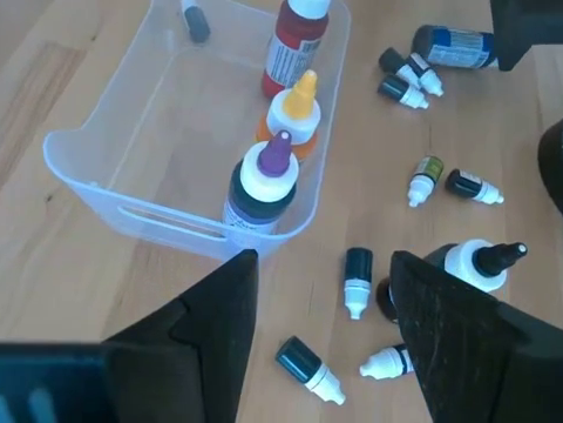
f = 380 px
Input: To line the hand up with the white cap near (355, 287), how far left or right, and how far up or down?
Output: Right 0.037m, down 0.082m
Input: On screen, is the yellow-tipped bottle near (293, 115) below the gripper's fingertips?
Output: No
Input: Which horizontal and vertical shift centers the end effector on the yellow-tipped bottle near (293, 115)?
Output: Left 0.007m, up 0.033m
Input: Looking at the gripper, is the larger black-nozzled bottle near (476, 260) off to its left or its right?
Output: Right
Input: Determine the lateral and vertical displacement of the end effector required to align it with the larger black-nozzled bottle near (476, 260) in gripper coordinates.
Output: Right 0.085m, down 0.034m
